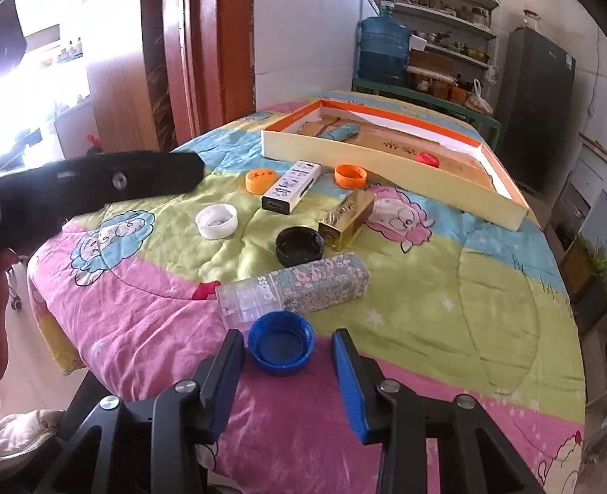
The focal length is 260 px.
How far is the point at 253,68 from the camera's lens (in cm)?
40.8

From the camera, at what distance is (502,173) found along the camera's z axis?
10.50 inches

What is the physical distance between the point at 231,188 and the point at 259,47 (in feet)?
1.24

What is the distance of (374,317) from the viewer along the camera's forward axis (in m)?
0.14

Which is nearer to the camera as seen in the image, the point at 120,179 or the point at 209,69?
the point at 120,179

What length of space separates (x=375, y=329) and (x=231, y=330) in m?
0.07

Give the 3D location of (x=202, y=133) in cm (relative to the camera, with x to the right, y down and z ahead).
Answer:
(-18.7, -21.9, 43.7)

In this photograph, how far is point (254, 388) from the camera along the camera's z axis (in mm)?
103

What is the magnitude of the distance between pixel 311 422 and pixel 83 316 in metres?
0.15

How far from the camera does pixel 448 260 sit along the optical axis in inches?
6.90

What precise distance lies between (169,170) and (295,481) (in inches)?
5.27

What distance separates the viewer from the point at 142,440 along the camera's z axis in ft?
0.17

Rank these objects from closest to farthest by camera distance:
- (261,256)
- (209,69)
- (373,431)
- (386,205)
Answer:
(373,431) < (261,256) < (386,205) < (209,69)

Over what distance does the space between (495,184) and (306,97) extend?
50.3cm

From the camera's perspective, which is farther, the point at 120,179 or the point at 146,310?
the point at 146,310

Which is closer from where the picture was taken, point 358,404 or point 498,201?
point 358,404

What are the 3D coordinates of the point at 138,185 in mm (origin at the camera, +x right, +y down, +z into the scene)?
(-58, -23, 78)

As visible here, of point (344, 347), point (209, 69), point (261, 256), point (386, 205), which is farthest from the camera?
point (209, 69)

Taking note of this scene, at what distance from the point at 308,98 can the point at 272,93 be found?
12.7 cm

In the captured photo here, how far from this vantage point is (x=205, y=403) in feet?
0.21

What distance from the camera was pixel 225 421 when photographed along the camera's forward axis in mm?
71

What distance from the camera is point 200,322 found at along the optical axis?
0.13 metres

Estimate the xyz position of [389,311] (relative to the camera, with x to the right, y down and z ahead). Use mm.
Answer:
(49, 36, 140)
